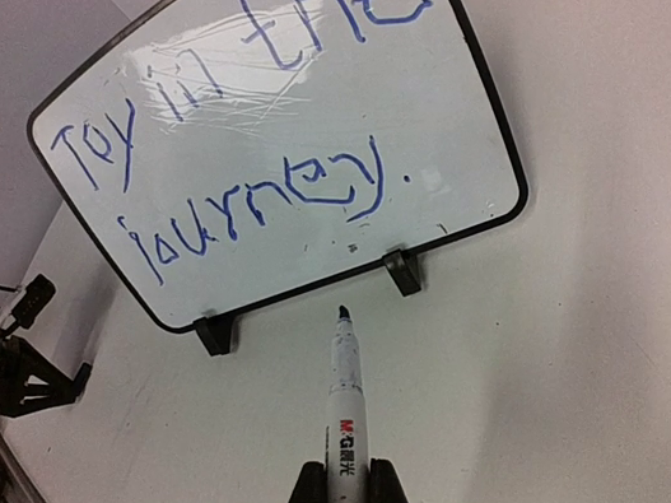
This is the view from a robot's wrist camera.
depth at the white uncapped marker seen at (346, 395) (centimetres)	10.6
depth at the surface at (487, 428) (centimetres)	22.5
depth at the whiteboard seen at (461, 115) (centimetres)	22.3
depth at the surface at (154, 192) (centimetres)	27.8
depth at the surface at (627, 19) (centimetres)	31.1
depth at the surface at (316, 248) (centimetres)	28.8
